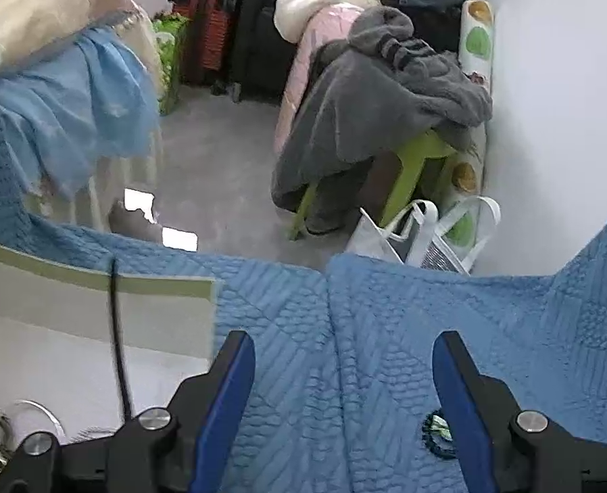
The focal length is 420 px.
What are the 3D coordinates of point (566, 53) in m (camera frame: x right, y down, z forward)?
(0.535, -0.399, 0.664)

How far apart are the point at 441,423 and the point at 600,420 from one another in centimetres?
24.3

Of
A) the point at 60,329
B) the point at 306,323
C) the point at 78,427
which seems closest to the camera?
the point at 78,427

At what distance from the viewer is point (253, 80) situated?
1.558 metres

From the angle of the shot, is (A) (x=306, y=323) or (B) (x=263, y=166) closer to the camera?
(A) (x=306, y=323)

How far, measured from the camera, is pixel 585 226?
607 millimetres

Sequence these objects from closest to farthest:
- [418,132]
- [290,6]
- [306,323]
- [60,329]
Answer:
[60,329] → [306,323] → [418,132] → [290,6]

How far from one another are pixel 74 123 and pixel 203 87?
127.7 cm

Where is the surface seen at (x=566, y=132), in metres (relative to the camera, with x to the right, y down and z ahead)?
(0.508, -0.222, 0.669)

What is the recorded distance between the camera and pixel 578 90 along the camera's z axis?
634 millimetres

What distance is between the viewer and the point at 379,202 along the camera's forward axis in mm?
1023

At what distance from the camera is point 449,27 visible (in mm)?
982

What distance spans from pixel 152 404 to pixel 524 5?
3.654 ft

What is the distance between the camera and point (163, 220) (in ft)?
3.484

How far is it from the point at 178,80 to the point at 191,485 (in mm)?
1762

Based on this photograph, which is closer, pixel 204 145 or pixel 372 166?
pixel 372 166

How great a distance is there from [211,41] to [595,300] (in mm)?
1575

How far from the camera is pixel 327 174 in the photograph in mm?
948

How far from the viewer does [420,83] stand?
731mm

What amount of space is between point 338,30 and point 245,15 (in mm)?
583

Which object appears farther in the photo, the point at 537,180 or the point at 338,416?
the point at 537,180

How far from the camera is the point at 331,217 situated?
1063 mm

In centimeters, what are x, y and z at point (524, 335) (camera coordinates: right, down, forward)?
(27.8, 11.6, 46.8)
